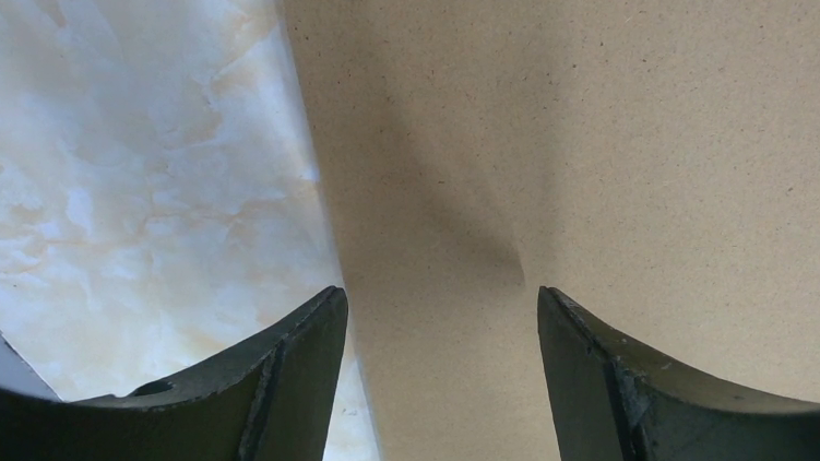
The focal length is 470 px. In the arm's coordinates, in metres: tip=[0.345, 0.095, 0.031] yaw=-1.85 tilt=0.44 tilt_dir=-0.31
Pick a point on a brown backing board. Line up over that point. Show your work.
Brown backing board: pixel (611, 139)
Spot straight below the gripper: (440, 277)
Offset right in the image ≈ 0.051 m
Offset up in the image ≈ 0.048 m
Image right, in the arm's axes = (cos(yaw), sin(yaw)) = (cos(-1.85), sin(-1.85)) = (-0.276, -0.961)
Image up, in the arm's axes = (-sin(yaw), cos(yaw)) = (0.961, -0.276)
Move = offset right · image right + offset up · image up = 0.051 · (-0.276, -0.961) + 0.048 · (0.961, -0.276) = (0.032, -0.062) m
Goal = tip + move = (0.345, 0.095) + (0.032, -0.062) = (0.377, 0.033) m
Distance to move = √(0.032² + (-0.062)²) = 0.070 m
Already lined up (within 0.02 m)? 0.070 ≥ 0.02, so no
